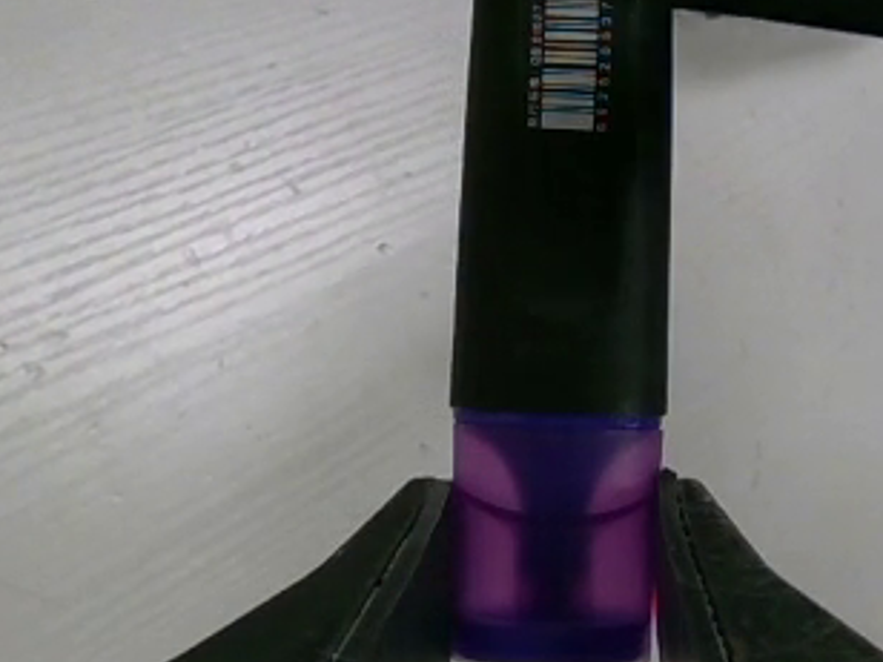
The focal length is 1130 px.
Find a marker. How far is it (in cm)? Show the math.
Location: (569, 124)
Endpoints: (458, 242), (667, 253)
Size in the image = √((667 - 458)² + (253 - 242)²) = 209 px
Real size ≈ 2.6 cm
Distance from the camera = focal length × real size / size in the image = 1130 × 2.6 / 209 = 14.1 cm
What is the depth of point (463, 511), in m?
0.136
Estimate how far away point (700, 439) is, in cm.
30.3
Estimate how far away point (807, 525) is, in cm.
31.2
